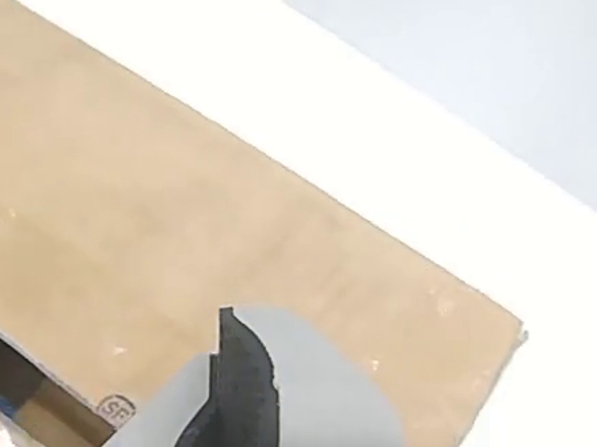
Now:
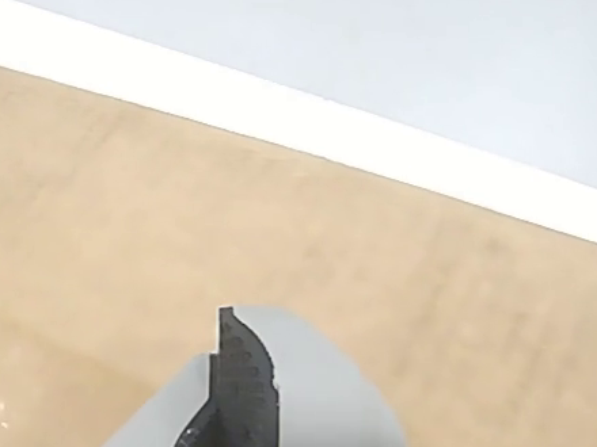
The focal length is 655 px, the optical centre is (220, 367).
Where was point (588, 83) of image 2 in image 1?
out of view
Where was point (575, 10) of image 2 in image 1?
out of view
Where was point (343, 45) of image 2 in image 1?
out of view
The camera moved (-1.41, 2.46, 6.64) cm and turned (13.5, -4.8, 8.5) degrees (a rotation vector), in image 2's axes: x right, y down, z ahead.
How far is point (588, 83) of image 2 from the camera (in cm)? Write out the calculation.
In image 1: out of view, so can't triangulate
Depth ≈ 130.4 cm
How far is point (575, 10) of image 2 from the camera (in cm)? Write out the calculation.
In image 1: out of view, so can't triangulate
Depth ≈ 143.4 cm
